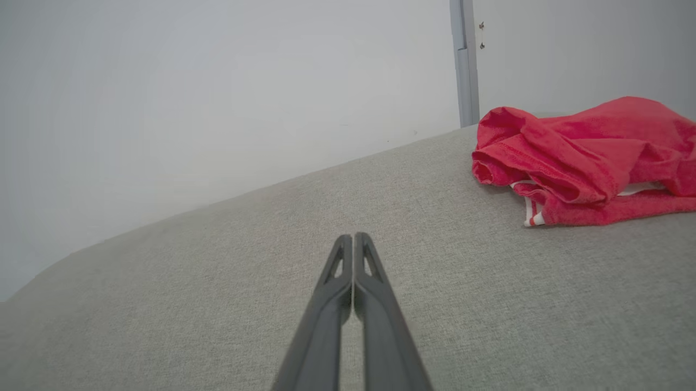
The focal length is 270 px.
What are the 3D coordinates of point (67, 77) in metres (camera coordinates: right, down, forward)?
(-0.548, -0.231, 0.499)

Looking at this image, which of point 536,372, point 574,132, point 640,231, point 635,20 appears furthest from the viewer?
point 635,20

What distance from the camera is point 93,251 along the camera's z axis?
0.48m

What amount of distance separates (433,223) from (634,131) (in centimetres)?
19.9

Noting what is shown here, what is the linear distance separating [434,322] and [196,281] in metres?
0.24

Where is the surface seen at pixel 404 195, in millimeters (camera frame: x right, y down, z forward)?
(64, 1, 300)

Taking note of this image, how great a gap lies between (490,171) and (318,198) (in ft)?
0.66

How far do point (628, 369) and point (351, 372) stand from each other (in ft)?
0.49

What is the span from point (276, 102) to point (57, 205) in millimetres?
617

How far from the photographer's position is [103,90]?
51.9 cm

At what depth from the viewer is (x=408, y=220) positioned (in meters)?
0.26

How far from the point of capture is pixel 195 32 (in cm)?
48.6

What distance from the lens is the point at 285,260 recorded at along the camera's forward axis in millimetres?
268

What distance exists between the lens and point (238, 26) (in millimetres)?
489

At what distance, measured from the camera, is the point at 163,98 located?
53.8 cm

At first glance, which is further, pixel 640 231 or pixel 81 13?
pixel 81 13

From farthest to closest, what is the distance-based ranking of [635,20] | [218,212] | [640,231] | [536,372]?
[635,20], [218,212], [640,231], [536,372]

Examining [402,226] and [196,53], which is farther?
[196,53]

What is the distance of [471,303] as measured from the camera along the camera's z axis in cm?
18.2

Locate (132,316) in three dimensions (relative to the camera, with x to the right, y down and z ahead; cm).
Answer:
(-22.5, 12.8, 27.5)

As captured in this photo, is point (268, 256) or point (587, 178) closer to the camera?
point (587, 178)

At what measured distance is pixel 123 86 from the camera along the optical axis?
0.52 meters
